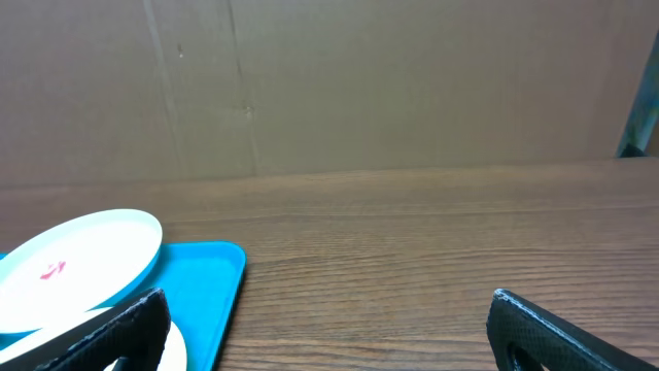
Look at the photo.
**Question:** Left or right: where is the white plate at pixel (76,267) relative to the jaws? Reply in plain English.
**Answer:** Aligning the TCP with the white plate at pixel (76,267) requires a shift to the left.

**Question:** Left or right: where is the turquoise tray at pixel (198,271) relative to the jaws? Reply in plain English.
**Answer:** Aligning the TCP with the turquoise tray at pixel (198,271) requires a shift to the left.

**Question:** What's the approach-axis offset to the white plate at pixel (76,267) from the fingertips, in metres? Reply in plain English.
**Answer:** Depth-wise, along the approach, the white plate at pixel (76,267) lies in front of the fingers by 0.250 metres.

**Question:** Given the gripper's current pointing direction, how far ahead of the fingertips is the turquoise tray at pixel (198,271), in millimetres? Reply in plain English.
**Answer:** Moving straight along its axis, the tool tip reaches the level of the turquoise tray at pixel (198,271) after 241 millimetres.

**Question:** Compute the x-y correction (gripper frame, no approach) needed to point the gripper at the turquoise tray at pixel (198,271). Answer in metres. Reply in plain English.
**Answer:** To line the gripper up with the turquoise tray at pixel (198,271) in its own frame, it should move 0.153 metres to the left and 0.185 metres down.

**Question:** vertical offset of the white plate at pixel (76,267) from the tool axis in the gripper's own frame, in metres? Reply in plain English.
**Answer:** The up/down move of the end effector in its own frame that lines it up with the white plate at pixel (76,267) is 0.188 metres down.

